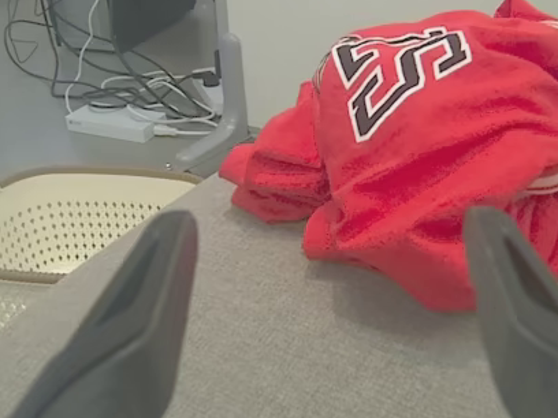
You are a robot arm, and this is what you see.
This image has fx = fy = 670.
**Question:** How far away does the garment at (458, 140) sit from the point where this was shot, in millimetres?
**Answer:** 269

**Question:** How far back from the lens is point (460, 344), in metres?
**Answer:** 0.288

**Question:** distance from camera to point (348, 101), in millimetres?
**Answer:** 298

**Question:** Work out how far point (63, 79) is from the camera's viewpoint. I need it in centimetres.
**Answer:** 169.8

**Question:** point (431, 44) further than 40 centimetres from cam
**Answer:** nope

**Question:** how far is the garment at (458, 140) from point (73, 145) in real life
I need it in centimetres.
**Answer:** 124.0

